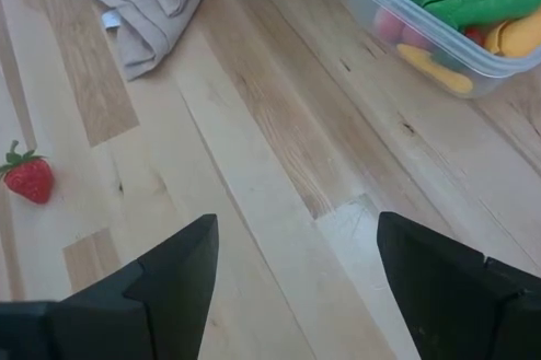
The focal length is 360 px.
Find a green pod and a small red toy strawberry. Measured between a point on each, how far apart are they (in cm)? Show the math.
Green pod: at (486, 3), depth ≈ 26.0 cm
Small red toy strawberry: at (26, 173), depth ≈ 27.0 cm
Offset across the image ≈ 36.9 cm
Depth offset = 27.0 - 26.0 = 1.0 cm
Distance = sqrt(offset across the image^2 + depth offset^2) = sqrt(36.9^2 + 1.0^2) = 36.9 cm
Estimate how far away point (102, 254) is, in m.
0.264
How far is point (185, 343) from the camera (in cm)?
7.6
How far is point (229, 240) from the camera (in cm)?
25.8
